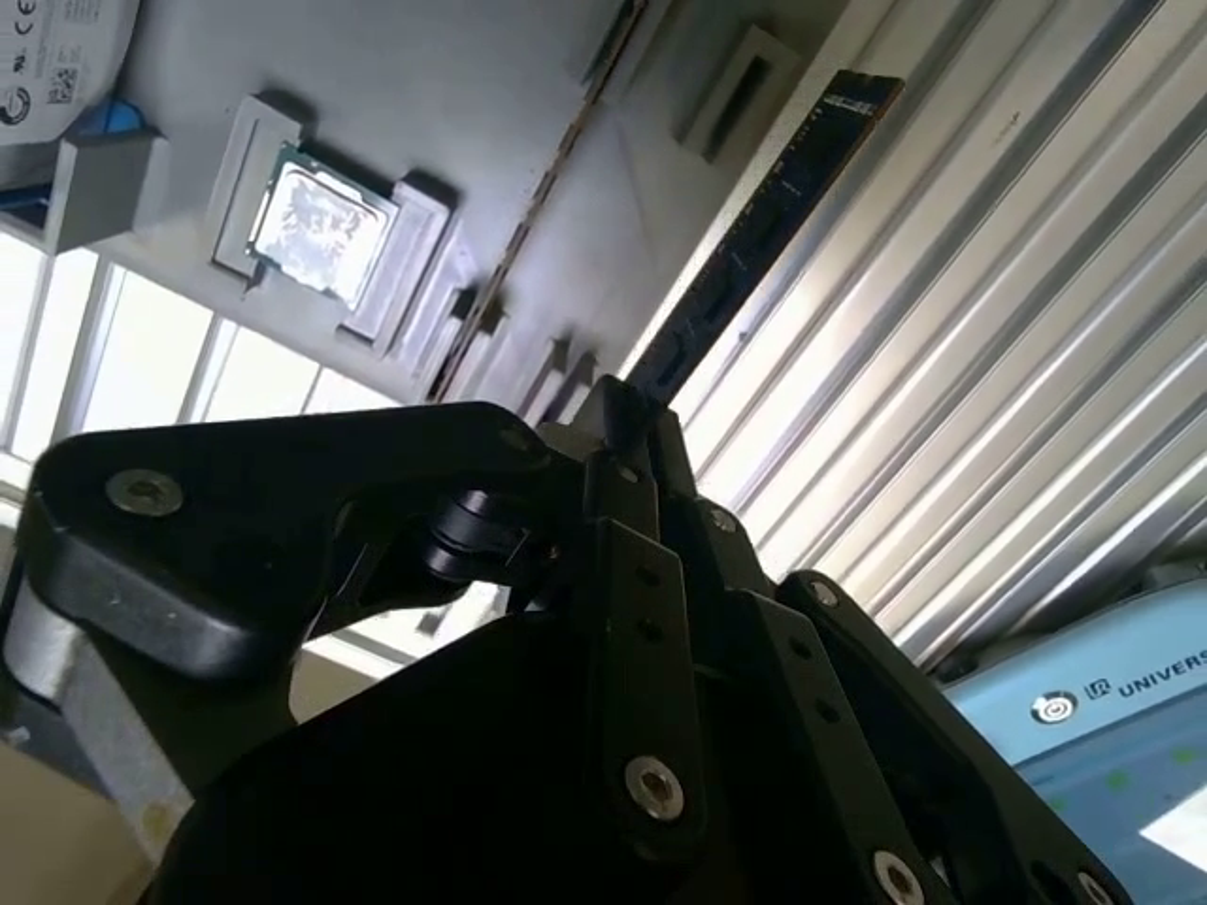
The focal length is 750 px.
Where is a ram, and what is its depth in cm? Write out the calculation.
Pixel: (755, 247)
Edges: (642, 390), (873, 76)
Apparent size = √((873 − 642)² + (390 − 76)²) = 390 px
True size ≈ 6.8 cm
Depth = focal length × true size / apparent size = 750 × 6.8 / 390 = 13.1 cm
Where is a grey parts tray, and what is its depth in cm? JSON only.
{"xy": [474, 114], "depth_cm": 21.8}
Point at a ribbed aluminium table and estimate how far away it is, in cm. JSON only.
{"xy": [981, 378], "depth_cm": 26.7}
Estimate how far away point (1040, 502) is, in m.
0.291
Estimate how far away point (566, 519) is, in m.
0.109
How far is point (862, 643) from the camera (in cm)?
10.5
